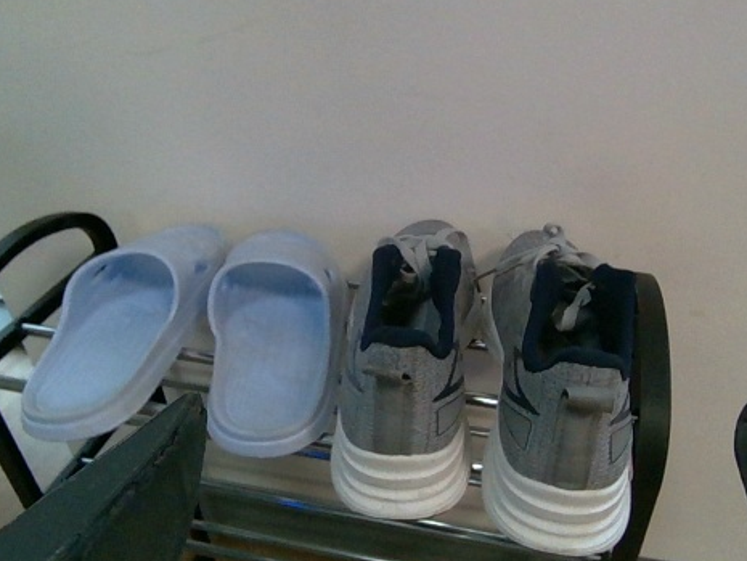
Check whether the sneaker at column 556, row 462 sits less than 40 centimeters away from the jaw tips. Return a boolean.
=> True
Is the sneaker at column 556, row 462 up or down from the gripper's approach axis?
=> Down
